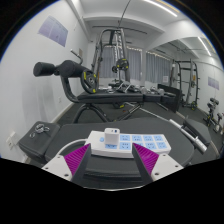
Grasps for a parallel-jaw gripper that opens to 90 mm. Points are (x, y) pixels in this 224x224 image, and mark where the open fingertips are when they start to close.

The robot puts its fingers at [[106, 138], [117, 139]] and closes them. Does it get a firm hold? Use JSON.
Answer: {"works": false, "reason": "too_narrow"}

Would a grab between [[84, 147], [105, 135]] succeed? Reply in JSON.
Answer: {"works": false, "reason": "finger_hits_object"}

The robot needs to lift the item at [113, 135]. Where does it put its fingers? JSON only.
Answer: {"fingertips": [[101, 139], [120, 136]]}

